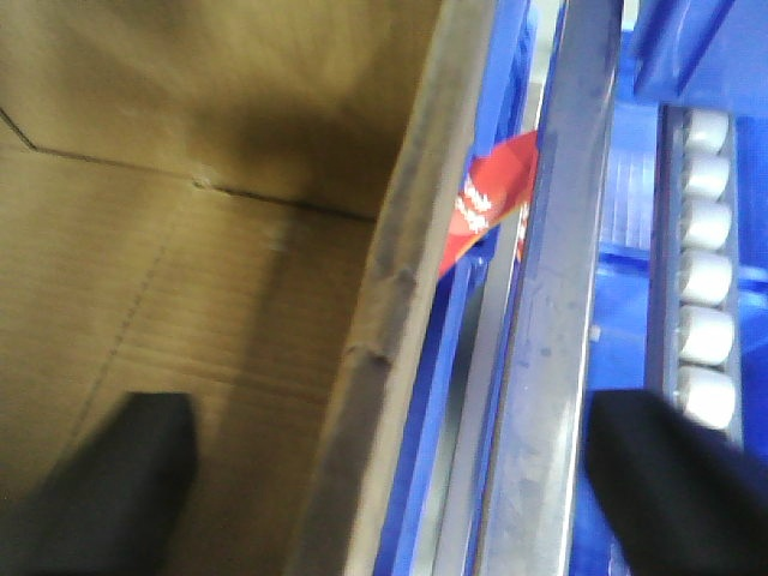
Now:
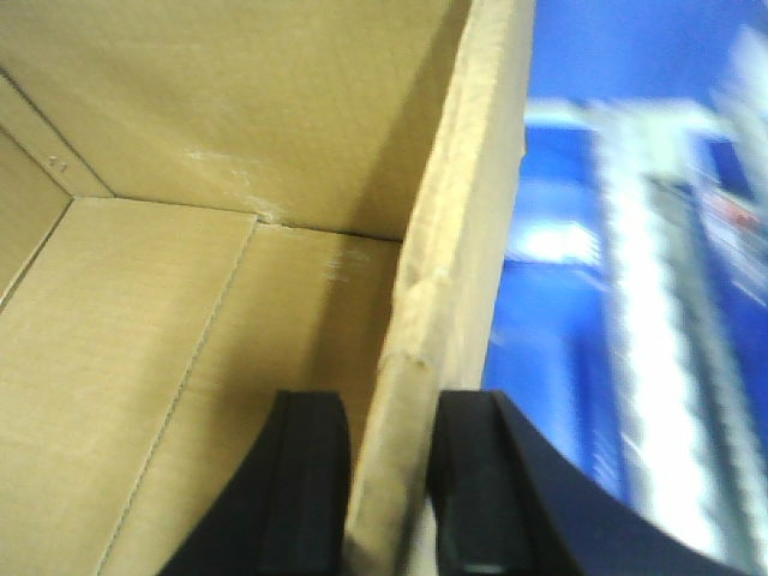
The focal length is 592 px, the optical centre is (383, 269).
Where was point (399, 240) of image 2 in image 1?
[362, 239]
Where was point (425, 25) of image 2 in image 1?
out of view
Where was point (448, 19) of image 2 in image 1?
out of view
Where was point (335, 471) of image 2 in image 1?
on the gripper
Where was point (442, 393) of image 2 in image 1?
on the gripper
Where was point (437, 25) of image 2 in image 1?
out of view
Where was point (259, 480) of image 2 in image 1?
on the gripper
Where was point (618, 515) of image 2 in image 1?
on the gripper
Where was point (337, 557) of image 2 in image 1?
on the gripper
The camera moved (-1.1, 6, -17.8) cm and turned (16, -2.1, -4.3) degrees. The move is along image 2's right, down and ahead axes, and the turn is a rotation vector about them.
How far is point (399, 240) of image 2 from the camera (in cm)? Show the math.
In image 1: (362, 239)
Lens distortion: small
Corrected for the turn = (362, 239) rotated by (-16, 2.1, 4.3) degrees = (380, 406)
Disparity in y = 406 - 240 = 166 px
Pixels from centre = 406 - 269 = 137 px
Depth = (focal length · move down - pixels from centre · move ahead) / disparity = (592 · 6 - 137 · (-17.8)) / 166 = (3552 - (-2438.6)) / 166 = 5990.6 / 166 = 36.1 cm
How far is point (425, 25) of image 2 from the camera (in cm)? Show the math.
In image 1: out of view, so can't triangulate
Depth ≈ 22.1 cm
